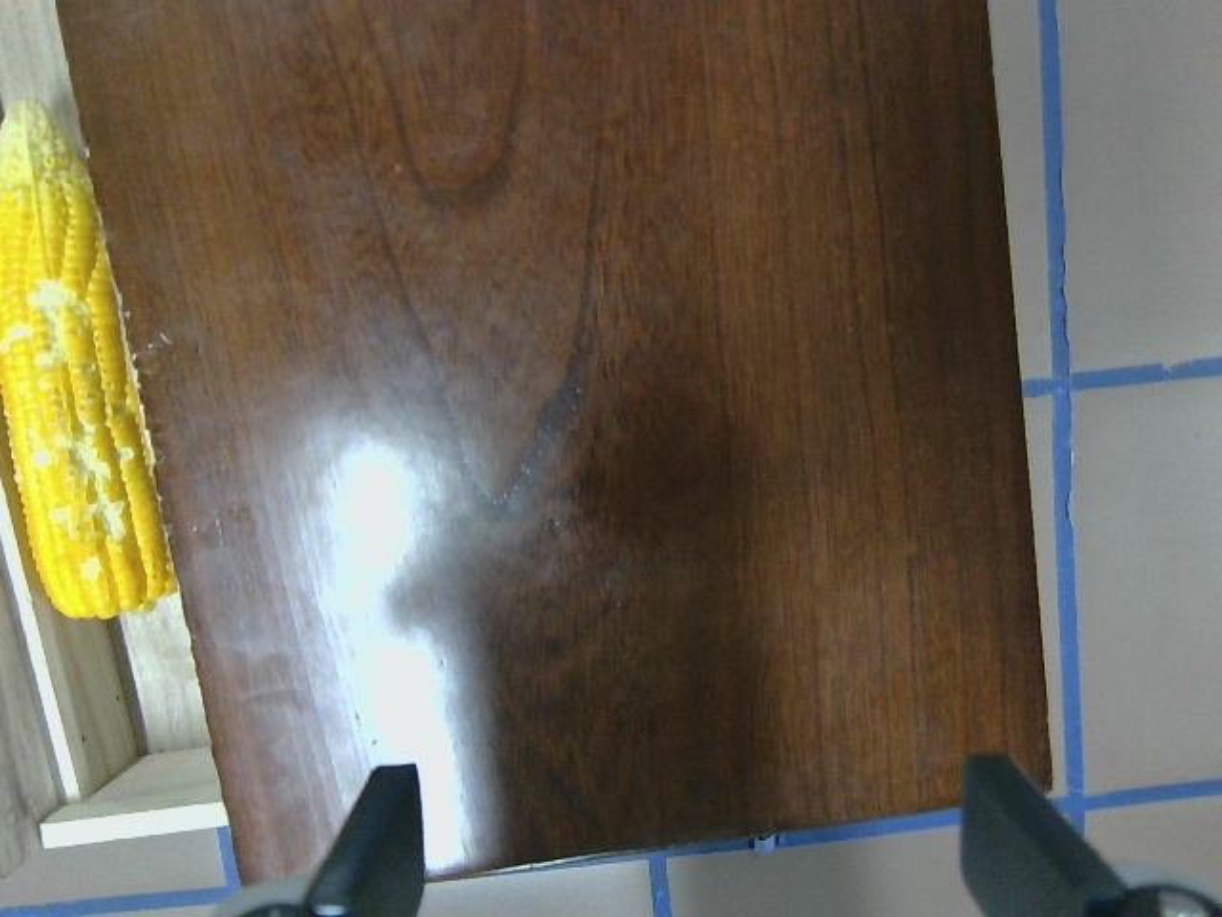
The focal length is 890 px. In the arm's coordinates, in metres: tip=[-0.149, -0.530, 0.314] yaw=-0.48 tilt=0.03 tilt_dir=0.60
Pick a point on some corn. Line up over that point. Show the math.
Corn: pixel (79, 438)
Spot straight below the gripper: (654, 621)
Gap right in the image ~ -0.194 m
Gap up in the image ~ 0.058 m
Image right, in the arm's axes = (cos(yaw), sin(yaw)) = (cos(-0.48), sin(-0.48)) = (0.887, -0.462)
Image up, in the arm's axes = (-sin(yaw), cos(yaw)) = (0.462, 0.887)
Move = gap right * image right + gap up * image up = -0.194 * (0.887, -0.462) + 0.058 * (0.462, 0.887) = (-0.145, 0.141) m
New position = tip + move = (-0.149, -0.530) + (-0.145, 0.141) = (-0.294, -0.389) m
Distance to move = sqrt((-0.145)**2 + 0.141**2) = 0.202 m
Lined up to begin with (within 0.02 m)? 0.202 >= 0.02, so no
